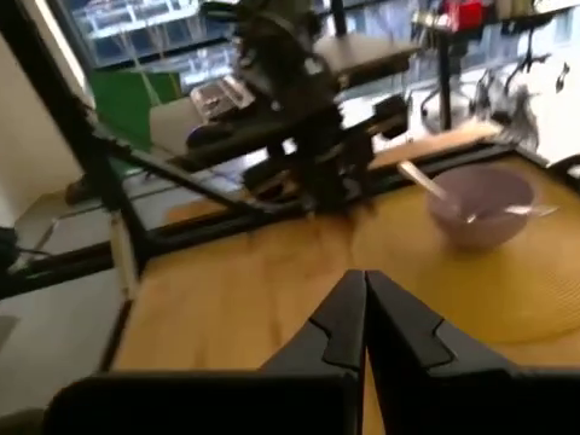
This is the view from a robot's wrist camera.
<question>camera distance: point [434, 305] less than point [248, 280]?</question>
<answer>yes</answer>
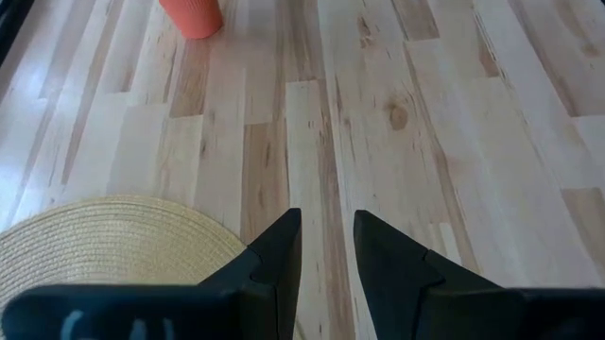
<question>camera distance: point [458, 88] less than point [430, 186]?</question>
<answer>no</answer>
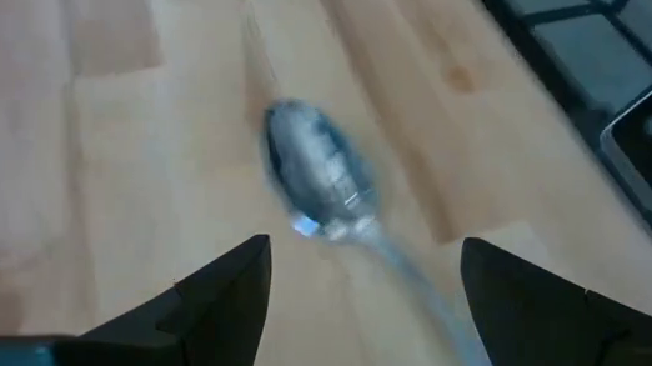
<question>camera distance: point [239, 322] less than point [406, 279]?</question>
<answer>yes</answer>
